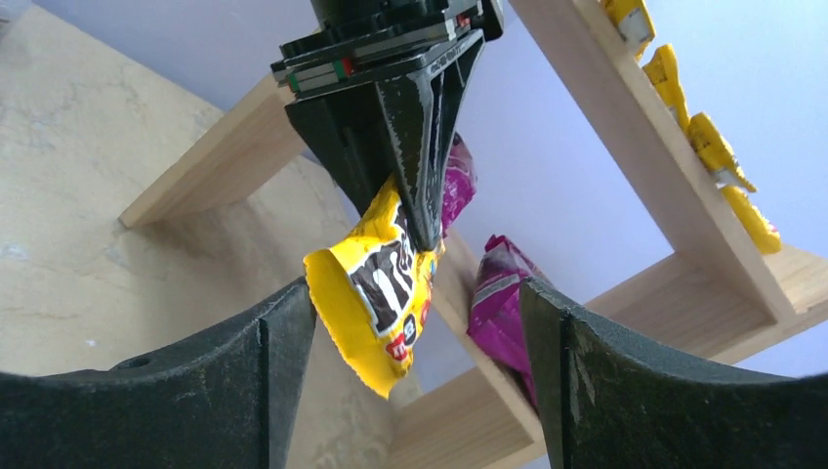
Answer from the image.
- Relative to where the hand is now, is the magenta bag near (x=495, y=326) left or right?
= right
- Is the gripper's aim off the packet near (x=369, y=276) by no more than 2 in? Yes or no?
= Yes
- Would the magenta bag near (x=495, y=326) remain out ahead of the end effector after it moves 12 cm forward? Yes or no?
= No
